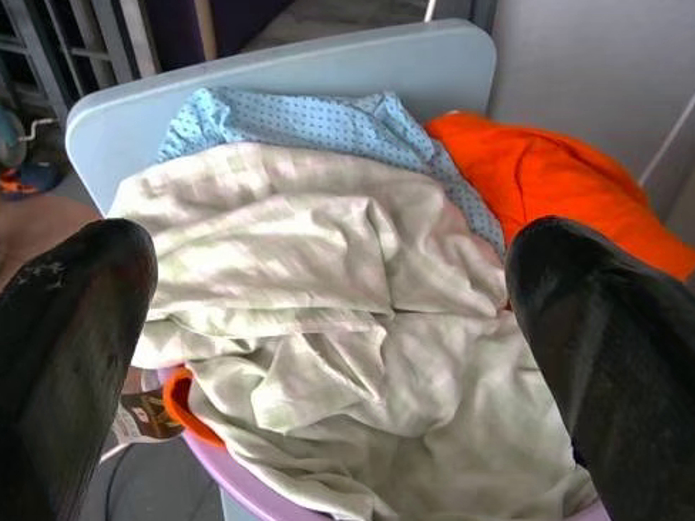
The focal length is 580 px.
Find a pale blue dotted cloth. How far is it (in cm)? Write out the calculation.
Position in the image: (372, 127)
Opposite edges: (187, 102), (464, 180)
Apparent span = sqrt((464 - 187)^2 + (180 - 102)^2) = 288 px
Physical span: about 22.5 cm
Depth = focal length * physical span / apparent span = 580 * 22.5 / 288 = 45.3 cm
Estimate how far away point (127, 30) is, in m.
1.158
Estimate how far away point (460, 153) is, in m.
0.463
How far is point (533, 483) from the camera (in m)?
0.317
